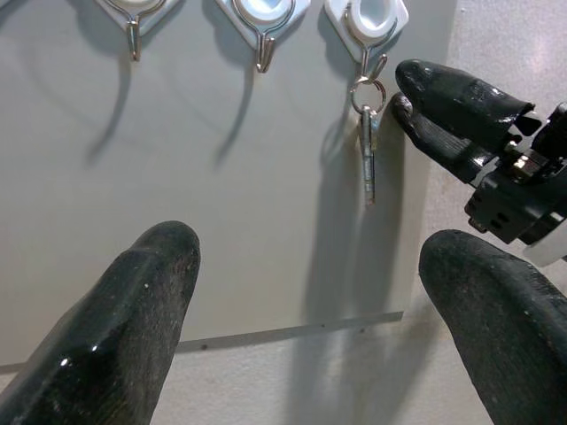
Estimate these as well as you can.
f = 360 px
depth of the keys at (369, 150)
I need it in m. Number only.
0.228
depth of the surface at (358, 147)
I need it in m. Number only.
0.228
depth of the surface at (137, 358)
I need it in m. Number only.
0.063
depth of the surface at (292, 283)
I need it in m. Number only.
0.245
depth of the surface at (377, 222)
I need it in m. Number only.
0.250
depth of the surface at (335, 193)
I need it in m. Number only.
0.233
